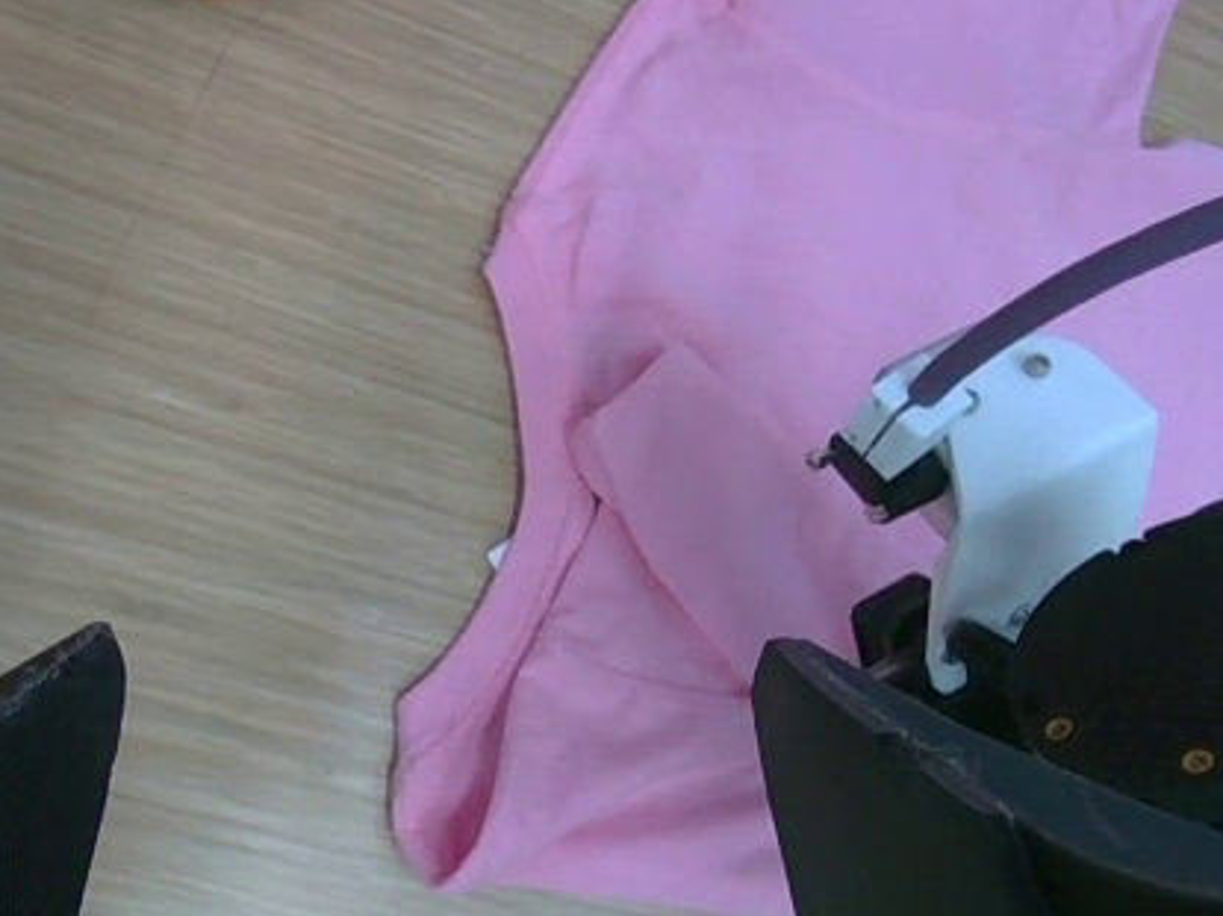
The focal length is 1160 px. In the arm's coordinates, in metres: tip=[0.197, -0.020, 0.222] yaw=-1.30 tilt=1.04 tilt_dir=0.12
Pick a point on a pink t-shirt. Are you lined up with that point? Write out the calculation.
Pink t-shirt: at (861, 110)
Going straight down, the gripper lands at: (279, 682)
Error right in the picture ≈ 0.211 m
Error up in the picture ≈ 0.210 m
Picture right, in the arm's axes = (cos(yaw), sin(yaw)) = (cos(-1.30), sin(-1.30)) = (0.267, -0.964)
Picture up, in the arm's axes = (-sin(yaw), cos(yaw)) = (0.964, 0.267)
Move = error right × picture right + error up × picture up = 0.211 × (0.267, -0.964) + 0.210 × (0.964, 0.267) = (0.259, -0.147) m
Goal = tip + move = (0.197, -0.020) + (0.259, -0.147) = (0.456, -0.167) m
Length of the move = √(0.259² + (-0.147)²) = 0.298 m
Lined up (within 0.02 m)? 0.298 ≥ 0.02, so no
